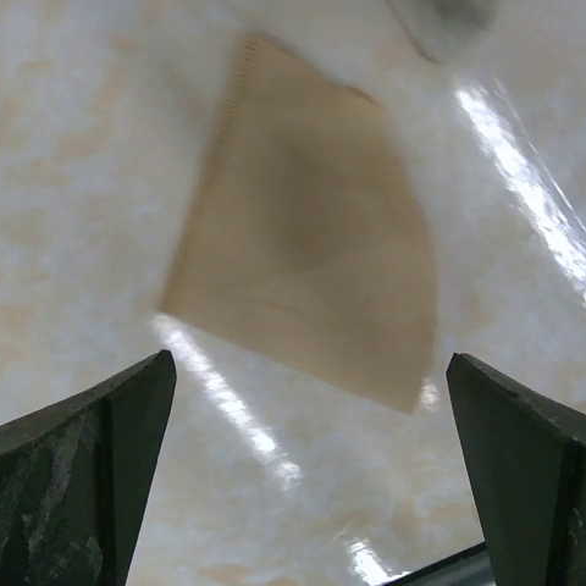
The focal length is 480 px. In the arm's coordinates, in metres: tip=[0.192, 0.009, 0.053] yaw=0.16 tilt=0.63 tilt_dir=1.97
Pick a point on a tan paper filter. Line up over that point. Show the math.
Tan paper filter: pixel (303, 263)
Where the gripper would land: (333, 316)
Offset right in the picture ~ -0.012 m
Offset up in the picture ~ 0.022 m
Picture right, in the arm's axes = (cos(yaw), sin(yaw)) = (cos(0.16), sin(0.16)) = (0.987, 0.159)
Picture up, in the arm's axes = (-sin(yaw), cos(yaw)) = (-0.159, 0.987)
Move = offset right * picture right + offset up * picture up = -0.012 * (0.987, 0.159) + 0.022 * (-0.159, 0.987) = (-0.015, 0.020) m
Goal = tip + move = (0.192, 0.009) + (-0.015, 0.020) = (0.177, 0.029) m
Length of the move = sqrt((-0.015)**2 + 0.020**2) = 0.025 m
Lined up before moving (within 0.02 m)? 0.025 >= 0.02, so no
